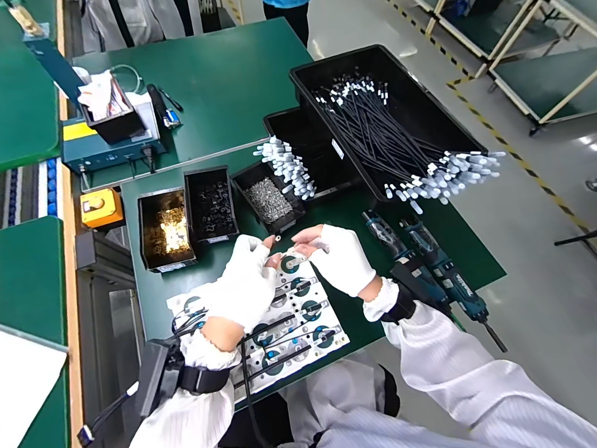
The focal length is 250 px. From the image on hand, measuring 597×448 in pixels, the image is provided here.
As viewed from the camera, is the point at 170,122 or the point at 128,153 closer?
the point at 128,153

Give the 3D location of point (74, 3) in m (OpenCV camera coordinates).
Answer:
(-0.942, -0.925, 1.053)

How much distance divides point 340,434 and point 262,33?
4.077 ft

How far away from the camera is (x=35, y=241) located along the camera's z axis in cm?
54.6

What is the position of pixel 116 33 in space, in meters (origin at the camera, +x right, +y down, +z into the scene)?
(-0.762, -0.799, 1.053)

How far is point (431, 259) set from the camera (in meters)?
0.57

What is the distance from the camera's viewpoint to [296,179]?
558mm

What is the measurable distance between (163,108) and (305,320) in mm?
754

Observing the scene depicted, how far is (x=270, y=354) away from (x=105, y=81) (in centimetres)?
74.5

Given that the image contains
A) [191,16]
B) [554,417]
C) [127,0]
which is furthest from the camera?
[191,16]

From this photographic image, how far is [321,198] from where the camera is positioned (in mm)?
626

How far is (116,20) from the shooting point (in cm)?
101.1

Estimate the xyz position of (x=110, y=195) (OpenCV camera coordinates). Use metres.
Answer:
(-0.445, -0.066, 0.594)

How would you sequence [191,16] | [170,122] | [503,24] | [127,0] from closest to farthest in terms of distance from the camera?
[170,122] < [127,0] < [191,16] < [503,24]

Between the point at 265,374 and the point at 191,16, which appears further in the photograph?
the point at 191,16

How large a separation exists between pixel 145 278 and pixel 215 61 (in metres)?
0.87

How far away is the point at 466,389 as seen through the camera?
341 mm

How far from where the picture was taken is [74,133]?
2.071ft

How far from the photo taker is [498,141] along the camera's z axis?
174.0 centimetres

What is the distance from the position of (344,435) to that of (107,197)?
679 millimetres

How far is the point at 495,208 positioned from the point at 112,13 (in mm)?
2230

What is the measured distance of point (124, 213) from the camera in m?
0.62

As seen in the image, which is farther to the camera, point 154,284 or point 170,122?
point 170,122
